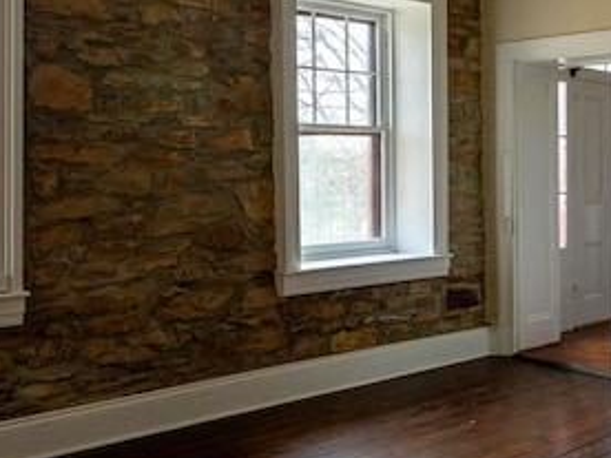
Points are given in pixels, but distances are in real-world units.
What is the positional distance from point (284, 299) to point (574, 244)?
292 cm

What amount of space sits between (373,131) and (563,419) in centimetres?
208

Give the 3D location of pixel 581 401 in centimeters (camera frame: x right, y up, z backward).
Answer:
(152, -95, -433)

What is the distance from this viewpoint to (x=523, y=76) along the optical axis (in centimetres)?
522

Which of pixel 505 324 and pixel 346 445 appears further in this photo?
pixel 505 324

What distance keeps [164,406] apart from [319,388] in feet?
3.05

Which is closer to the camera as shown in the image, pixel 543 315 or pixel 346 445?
pixel 346 445

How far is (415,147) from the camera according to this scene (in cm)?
509

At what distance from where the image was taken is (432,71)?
498 centimetres

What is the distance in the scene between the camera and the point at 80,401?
3.87m

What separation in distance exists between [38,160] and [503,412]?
103 inches

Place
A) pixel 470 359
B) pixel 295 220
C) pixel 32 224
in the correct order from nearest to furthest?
pixel 32 224
pixel 295 220
pixel 470 359

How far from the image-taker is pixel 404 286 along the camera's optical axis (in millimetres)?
5011

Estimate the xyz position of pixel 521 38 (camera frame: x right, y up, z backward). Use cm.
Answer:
(145, 127, -509)

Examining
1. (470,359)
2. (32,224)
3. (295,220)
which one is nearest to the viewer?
(32,224)

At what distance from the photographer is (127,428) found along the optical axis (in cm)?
399

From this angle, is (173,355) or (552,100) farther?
(552,100)

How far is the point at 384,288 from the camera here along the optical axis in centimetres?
491

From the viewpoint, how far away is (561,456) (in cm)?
354

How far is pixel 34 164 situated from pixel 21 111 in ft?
0.78

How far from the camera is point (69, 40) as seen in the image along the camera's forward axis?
3.70 metres

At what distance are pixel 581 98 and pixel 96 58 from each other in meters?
4.03

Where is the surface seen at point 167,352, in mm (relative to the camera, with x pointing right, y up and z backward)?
(-661, -597, -4099)
